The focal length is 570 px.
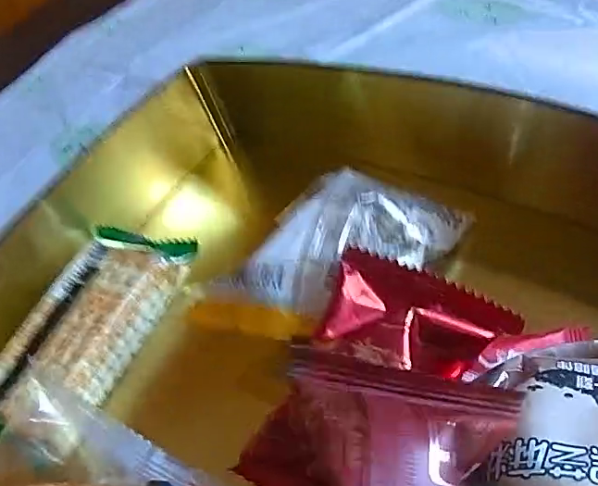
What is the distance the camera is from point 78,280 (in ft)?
0.735

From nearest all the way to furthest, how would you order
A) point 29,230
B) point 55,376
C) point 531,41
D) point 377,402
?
point 377,402 < point 55,376 < point 29,230 < point 531,41

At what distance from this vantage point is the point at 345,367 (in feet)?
0.383

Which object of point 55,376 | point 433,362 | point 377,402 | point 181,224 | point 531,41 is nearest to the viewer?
point 377,402

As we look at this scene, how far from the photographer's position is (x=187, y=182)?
28.8cm

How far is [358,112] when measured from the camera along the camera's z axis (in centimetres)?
23.5

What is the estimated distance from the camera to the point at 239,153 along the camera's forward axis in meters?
0.291

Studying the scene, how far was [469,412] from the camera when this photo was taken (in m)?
0.106

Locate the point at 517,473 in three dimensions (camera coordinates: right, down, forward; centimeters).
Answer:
(4.7, 4.8, 10.8)

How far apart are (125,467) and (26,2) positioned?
112.3 centimetres

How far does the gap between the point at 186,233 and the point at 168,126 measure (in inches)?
2.17

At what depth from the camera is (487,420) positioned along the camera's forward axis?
10.7cm

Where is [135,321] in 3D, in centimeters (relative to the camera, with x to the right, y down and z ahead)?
(-6.1, 2.8, 20.6)

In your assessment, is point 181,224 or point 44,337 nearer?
point 44,337

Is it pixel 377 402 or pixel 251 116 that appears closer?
pixel 377 402

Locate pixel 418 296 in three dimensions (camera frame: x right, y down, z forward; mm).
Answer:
(32, 14, 147)

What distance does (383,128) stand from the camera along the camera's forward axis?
23.3 centimetres

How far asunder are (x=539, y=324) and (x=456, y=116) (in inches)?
3.23

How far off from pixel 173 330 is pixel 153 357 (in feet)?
0.045

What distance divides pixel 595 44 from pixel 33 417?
33.0 cm

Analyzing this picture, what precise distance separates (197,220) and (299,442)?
0.153m

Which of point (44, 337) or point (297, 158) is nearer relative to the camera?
point (44, 337)

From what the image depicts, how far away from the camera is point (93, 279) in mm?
221
